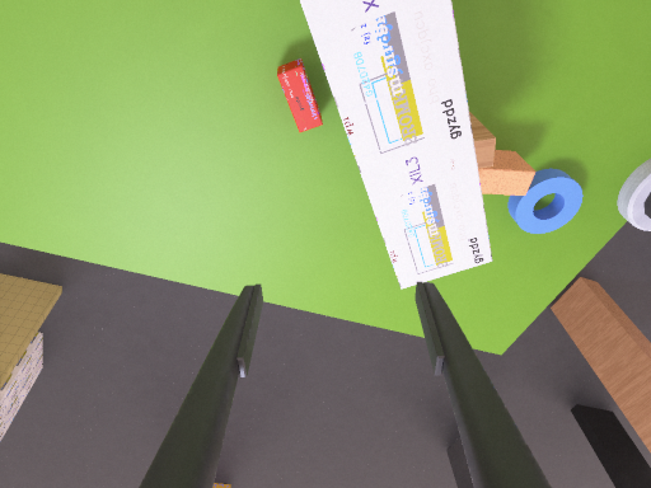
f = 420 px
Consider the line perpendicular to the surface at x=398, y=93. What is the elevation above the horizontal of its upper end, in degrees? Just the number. 90
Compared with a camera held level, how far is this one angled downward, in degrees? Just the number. 53
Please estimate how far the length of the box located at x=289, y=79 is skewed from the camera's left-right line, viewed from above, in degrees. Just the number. 71
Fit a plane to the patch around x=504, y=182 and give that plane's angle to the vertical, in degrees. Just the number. 90
